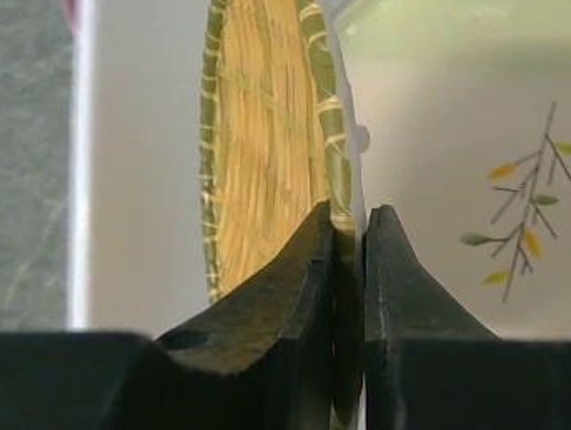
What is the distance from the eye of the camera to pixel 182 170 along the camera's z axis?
344mm

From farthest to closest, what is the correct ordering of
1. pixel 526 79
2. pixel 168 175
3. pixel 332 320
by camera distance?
pixel 168 175
pixel 526 79
pixel 332 320

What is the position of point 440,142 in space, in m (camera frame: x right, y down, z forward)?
(0.076, -0.035, 0.314)

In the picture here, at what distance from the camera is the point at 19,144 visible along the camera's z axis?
610mm

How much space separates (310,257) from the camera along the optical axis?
10.9 centimetres

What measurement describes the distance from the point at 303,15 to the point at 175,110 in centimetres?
21.2

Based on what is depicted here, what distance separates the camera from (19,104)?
2.014 ft

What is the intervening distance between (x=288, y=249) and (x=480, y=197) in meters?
0.21

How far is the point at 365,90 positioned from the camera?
34.2cm

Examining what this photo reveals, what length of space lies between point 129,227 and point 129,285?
27mm

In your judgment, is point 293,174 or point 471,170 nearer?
point 293,174

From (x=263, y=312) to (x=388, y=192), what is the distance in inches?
9.70

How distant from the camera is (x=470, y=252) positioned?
299 mm

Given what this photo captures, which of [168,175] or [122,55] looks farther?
[168,175]

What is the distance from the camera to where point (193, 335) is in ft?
0.26

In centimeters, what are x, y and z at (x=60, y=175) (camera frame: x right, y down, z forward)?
(-18.6, -3.4, 57.5)

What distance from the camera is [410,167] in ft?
1.05

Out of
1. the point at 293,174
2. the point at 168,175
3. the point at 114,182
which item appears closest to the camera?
the point at 293,174

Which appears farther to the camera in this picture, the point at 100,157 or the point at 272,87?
the point at 100,157

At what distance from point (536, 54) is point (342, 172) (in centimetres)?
20.4

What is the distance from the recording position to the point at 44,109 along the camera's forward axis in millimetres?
594

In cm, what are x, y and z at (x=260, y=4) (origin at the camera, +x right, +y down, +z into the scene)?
(-0.8, -6.6, 20.3)

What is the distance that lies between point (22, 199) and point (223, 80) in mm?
404
